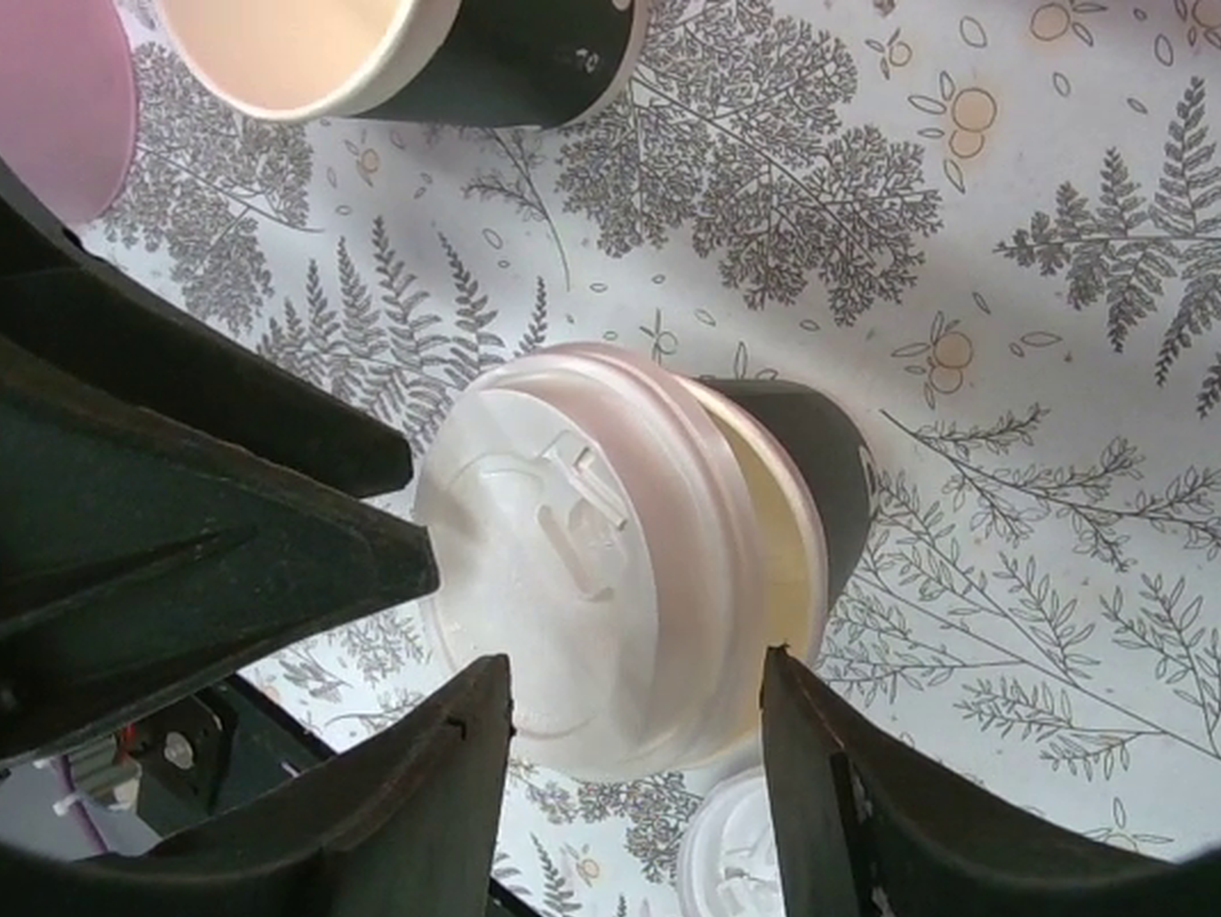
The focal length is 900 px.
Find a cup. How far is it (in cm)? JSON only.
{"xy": [463, 62], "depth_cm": 19.8}
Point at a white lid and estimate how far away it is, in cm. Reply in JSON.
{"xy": [593, 538], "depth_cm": 16.1}
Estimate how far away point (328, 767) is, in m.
0.097
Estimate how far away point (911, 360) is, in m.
0.248
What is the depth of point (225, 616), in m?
0.161
